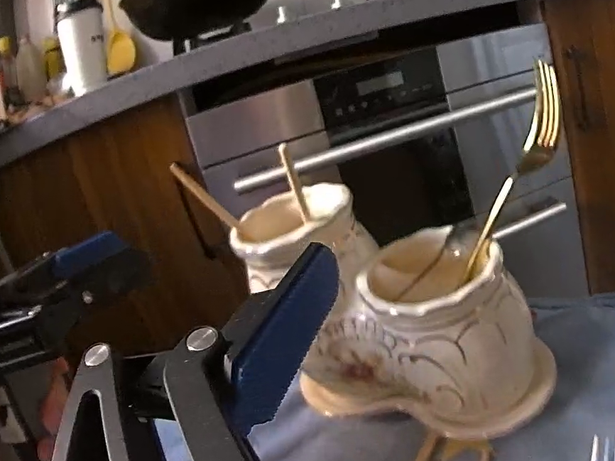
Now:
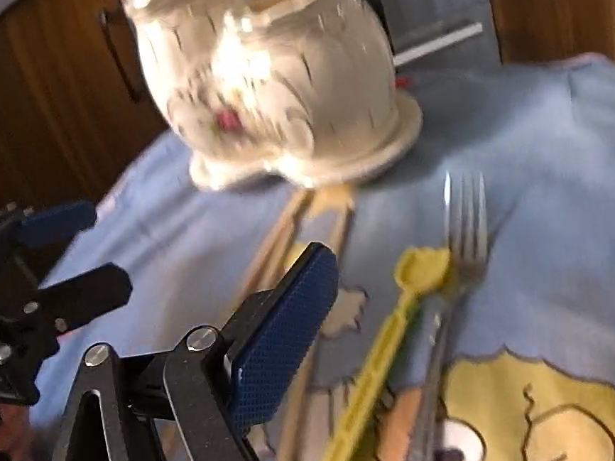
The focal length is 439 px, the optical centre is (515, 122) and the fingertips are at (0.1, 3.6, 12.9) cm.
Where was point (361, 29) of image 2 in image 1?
[511, 308]
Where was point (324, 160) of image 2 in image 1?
[468, 418]
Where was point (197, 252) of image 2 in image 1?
out of view
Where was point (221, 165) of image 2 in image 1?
[345, 400]
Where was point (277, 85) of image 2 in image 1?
[429, 365]
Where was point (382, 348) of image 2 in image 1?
out of view
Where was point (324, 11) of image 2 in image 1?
[481, 301]
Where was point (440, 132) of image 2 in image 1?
[569, 373]
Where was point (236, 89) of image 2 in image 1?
[374, 352]
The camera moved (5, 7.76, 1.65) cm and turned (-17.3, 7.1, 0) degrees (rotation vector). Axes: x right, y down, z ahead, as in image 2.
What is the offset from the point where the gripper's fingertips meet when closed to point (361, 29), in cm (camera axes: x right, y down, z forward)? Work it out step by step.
Match in image 1: (511, 308)
Lens distortion: too large to triangulate
Depth: about 21.7 cm
Right of the camera: about -8.1 cm
Down from the camera: about -4.9 cm
Offset = (right, down, depth) - fingertips = (-8.1, -4.9, 21.7) - (0.1, 3.6, 12.9) = (-8.2, -8.5, 8.8) cm
Between the fingers? no
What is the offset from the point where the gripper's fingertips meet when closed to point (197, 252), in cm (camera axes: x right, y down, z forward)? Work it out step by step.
Match in image 1: out of view, so can't triangulate
Depth: about 21.2 cm
Right of the camera: about -19.8 cm
Down from the camera: about 8.1 cm
Offset = (right, down, depth) - fingertips = (-19.8, 8.1, 21.2) - (0.1, 3.6, 12.9) = (-19.9, 4.5, 8.3) cm
Between the fingers? no
